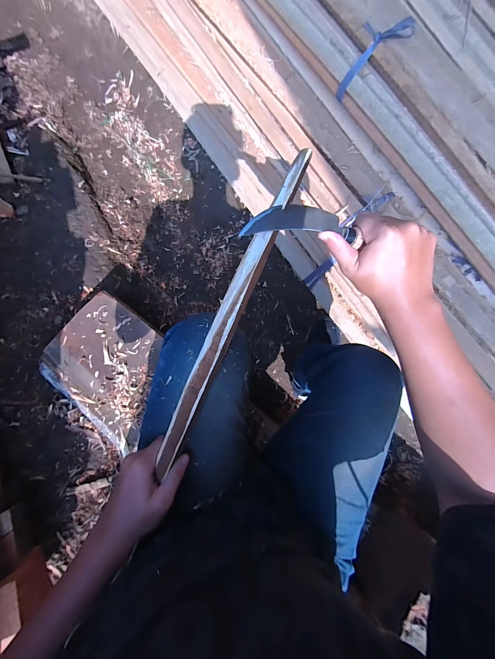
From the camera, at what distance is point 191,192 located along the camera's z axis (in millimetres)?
957

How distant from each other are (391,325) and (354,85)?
0.542 meters

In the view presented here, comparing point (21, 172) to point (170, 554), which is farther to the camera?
point (21, 172)

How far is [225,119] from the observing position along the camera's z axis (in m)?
0.732

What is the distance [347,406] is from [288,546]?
203mm

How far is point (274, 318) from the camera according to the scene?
3.091 ft

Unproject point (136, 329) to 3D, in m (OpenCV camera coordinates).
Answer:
(-0.333, -0.006, 0.786)

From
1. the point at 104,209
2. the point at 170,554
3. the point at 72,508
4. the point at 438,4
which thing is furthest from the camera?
the point at 104,209

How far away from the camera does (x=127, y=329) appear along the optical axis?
78.2 cm

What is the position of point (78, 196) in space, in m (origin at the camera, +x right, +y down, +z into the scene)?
(-0.605, -0.479, 0.910)

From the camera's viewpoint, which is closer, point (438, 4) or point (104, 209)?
point (438, 4)

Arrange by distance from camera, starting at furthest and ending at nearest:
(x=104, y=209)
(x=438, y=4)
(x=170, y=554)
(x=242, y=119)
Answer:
(x=104, y=209) → (x=242, y=119) → (x=438, y=4) → (x=170, y=554)

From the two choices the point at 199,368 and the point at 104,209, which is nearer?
the point at 199,368

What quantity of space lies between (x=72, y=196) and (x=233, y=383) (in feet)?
3.227

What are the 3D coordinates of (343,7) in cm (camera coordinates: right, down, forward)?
(18.0, -61.8, 50.2)

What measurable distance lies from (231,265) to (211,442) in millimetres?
700

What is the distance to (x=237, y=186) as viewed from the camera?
0.807m

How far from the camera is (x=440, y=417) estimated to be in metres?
0.291

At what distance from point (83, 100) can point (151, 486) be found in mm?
1410

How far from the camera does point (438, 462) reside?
0.304m

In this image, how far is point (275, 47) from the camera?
65.1 centimetres

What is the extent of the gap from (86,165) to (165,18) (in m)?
0.533

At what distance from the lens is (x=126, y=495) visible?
325 millimetres
